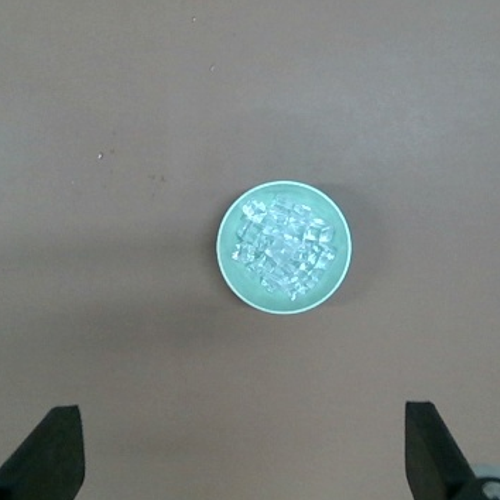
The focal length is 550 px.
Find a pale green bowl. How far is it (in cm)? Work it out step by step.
Pixel: (240, 278)
Edges: (237, 200), (331, 294)
Size in the image = sqrt((331 - 237)**2 + (294 - 200)**2) = 133 px
Real size ~ 13.6 cm
Distance from the camera = focal length * real size / size in the image = 550 * 13.6 / 133 = 56.2 cm
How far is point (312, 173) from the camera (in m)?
0.594
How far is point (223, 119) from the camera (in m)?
0.591
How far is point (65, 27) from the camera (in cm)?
58.5
